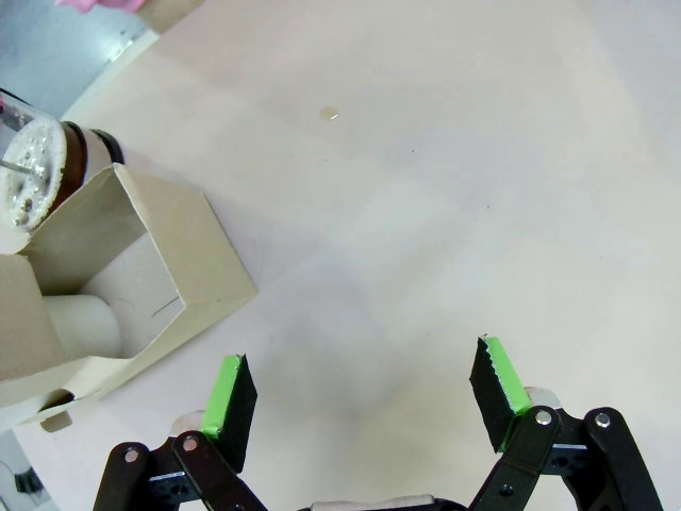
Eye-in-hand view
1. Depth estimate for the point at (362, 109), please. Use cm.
about 24.7 centimetres
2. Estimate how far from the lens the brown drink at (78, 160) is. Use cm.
about 20.2 centimetres
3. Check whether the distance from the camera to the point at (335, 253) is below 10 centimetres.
nope
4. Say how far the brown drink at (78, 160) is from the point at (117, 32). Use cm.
about 175.6 centimetres
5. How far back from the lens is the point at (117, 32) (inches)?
about 53.3 inches
